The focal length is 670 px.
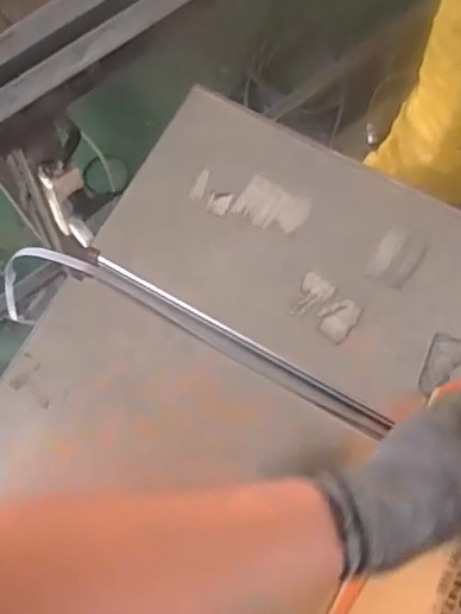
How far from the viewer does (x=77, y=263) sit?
775mm

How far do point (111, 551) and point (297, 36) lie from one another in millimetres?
1462

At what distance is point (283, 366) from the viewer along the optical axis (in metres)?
0.729

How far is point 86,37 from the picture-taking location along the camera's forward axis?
74.8cm

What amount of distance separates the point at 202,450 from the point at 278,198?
0.959 feet

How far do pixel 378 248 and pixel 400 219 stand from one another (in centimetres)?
4.6

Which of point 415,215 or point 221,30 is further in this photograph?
point 221,30

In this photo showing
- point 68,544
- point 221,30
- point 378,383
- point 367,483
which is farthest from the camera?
point 221,30

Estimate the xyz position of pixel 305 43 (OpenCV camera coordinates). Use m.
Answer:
(0.170, -0.616, 1.573)

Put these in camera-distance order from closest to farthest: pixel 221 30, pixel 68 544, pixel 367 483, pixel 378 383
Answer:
pixel 68 544 < pixel 367 483 < pixel 378 383 < pixel 221 30

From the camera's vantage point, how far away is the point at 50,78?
0.732m

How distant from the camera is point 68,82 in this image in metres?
0.748

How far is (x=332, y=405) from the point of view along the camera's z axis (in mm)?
702

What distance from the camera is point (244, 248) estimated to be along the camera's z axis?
2.513 ft

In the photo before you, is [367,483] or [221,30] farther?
[221,30]

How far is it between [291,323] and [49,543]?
0.463 meters

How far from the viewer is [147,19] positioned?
0.768 metres

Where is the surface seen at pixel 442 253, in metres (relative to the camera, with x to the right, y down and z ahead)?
(0.228, -0.060, 0.776)

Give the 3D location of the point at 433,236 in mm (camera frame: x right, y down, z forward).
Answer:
(219, -79, 777)

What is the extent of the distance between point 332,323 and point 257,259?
0.108 metres

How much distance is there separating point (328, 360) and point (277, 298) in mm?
86

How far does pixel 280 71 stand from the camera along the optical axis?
63.53 inches
